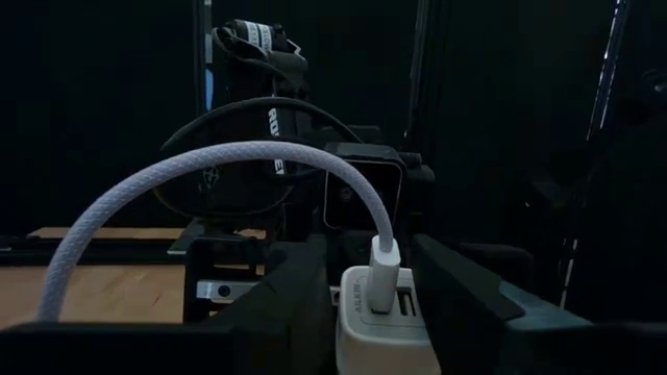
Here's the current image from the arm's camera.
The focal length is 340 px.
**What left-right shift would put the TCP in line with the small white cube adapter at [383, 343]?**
right 0.003 m

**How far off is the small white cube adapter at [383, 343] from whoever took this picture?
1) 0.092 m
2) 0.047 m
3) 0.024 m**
1

